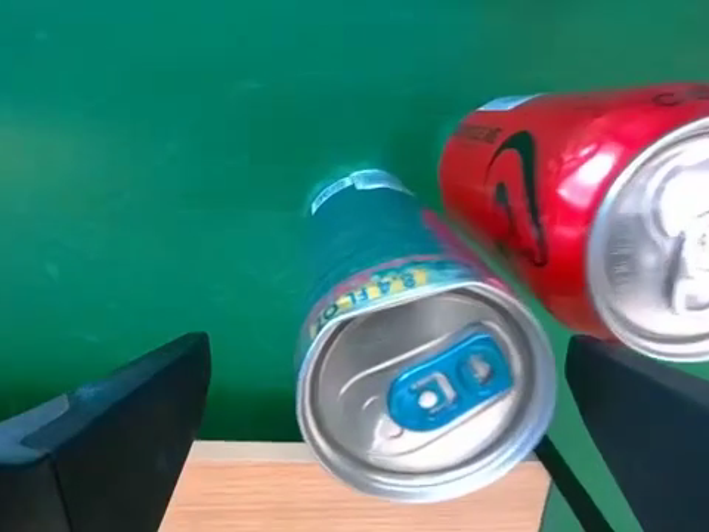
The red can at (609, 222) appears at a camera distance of 101 millimetres.
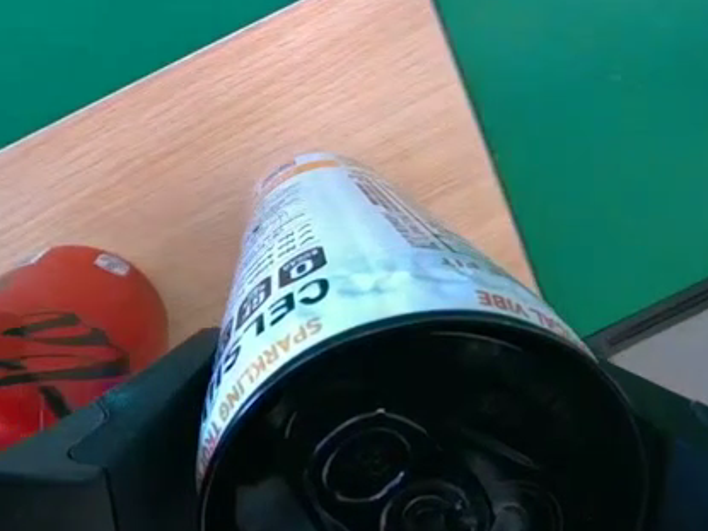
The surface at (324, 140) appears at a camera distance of 209 millimetres.
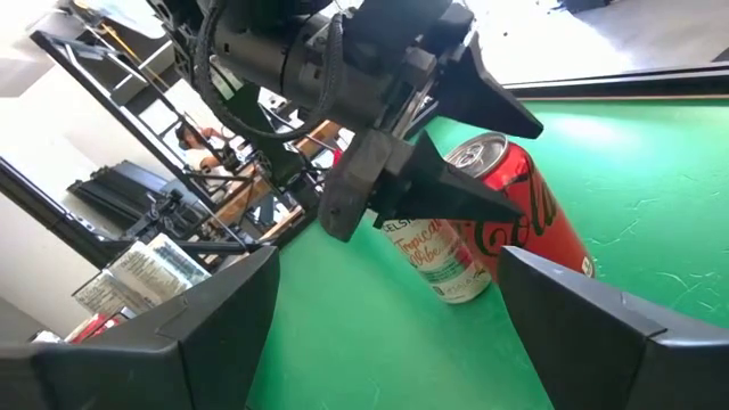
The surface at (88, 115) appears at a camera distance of 2871 millimetres.
